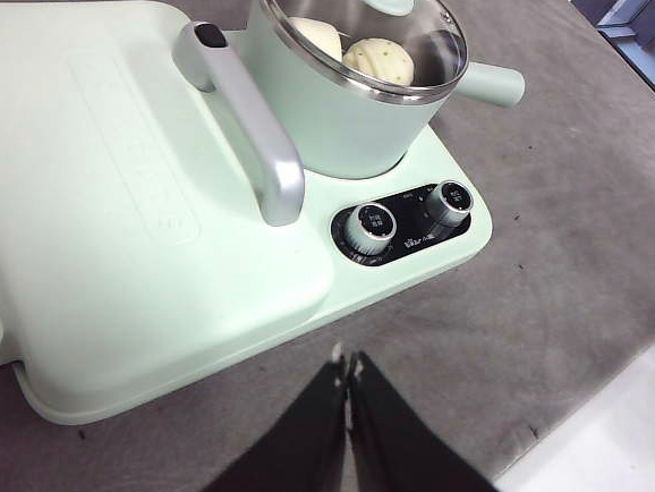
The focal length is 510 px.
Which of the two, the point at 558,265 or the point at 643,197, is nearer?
the point at 558,265

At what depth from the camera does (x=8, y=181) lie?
0.265 meters

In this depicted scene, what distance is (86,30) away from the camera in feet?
1.096

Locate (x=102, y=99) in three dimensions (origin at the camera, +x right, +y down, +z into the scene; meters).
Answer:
(-0.132, -0.086, 0.310)

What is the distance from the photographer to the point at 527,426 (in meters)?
0.397

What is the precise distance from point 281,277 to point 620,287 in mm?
411

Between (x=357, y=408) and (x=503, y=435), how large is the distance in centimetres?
32.8

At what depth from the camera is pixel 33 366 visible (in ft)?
0.771

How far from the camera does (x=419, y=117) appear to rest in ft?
1.171

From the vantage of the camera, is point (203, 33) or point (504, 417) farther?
point (504, 417)

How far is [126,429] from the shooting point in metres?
0.303

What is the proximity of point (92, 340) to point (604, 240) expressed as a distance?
1.728 feet

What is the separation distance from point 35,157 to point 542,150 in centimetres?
53.4

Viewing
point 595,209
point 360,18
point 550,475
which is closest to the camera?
point 360,18

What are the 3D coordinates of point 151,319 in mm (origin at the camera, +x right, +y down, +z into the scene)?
(-85, 35, 253)

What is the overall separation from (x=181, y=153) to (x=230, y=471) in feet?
0.842

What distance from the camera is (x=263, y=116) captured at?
29.5cm

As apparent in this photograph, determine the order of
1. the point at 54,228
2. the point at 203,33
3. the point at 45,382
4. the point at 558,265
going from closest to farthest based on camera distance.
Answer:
the point at 45,382, the point at 54,228, the point at 203,33, the point at 558,265

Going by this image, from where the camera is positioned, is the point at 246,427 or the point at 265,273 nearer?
the point at 265,273

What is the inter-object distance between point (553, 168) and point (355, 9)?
1.171 feet

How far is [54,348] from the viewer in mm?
234

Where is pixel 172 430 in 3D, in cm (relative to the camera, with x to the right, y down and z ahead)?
(-9.2, 10.9, 31.1)

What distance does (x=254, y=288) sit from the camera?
27.8cm
